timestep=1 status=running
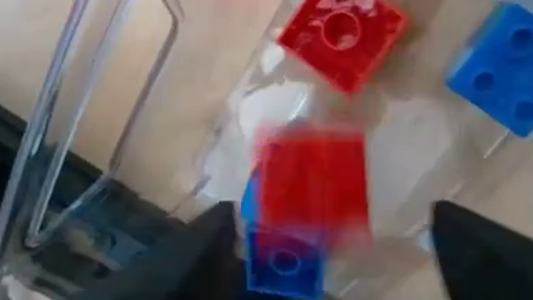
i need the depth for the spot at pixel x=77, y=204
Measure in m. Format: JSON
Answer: {"result_m": 0.214}
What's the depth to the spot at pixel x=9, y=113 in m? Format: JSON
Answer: {"result_m": 0.225}
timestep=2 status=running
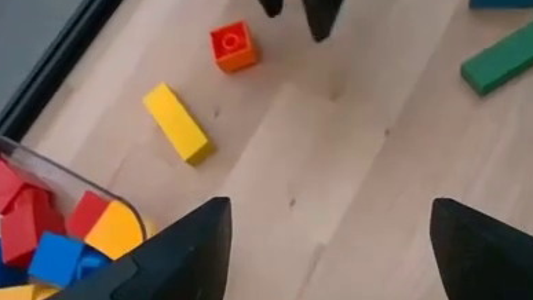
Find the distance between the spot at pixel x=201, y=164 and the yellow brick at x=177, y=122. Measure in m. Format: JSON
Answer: {"result_m": 0.038}
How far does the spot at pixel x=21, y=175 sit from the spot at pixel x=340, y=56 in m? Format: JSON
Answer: {"result_m": 0.279}
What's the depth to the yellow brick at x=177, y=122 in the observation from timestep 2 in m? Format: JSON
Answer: {"result_m": 0.358}
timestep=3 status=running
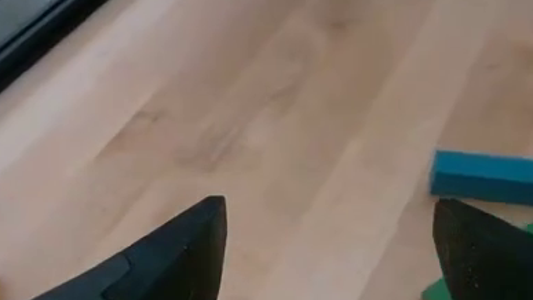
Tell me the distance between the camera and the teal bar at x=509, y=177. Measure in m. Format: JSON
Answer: {"result_m": 0.216}
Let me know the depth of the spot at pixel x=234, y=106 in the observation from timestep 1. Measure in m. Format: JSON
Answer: {"result_m": 0.193}
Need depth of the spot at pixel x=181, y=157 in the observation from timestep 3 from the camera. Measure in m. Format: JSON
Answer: {"result_m": 0.284}
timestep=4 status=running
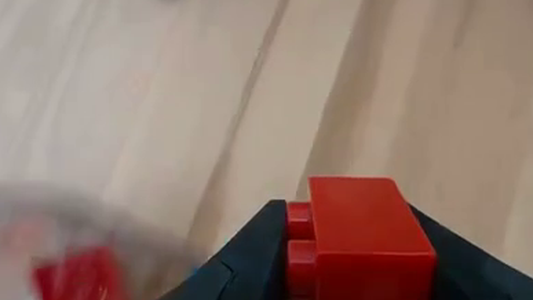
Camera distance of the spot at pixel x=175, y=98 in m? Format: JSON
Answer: {"result_m": 0.237}
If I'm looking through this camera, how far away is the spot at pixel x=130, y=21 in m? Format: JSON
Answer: {"result_m": 0.236}
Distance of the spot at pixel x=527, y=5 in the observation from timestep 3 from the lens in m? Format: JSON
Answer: {"result_m": 0.311}
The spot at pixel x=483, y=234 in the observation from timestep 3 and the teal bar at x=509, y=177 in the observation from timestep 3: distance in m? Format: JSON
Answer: {"result_m": 0.156}
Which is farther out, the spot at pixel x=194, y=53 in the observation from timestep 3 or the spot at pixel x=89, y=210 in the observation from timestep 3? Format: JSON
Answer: {"result": "spot at pixel x=194, y=53 in the observation from timestep 3"}
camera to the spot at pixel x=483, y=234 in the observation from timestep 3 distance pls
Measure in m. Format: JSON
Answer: {"result_m": 0.082}
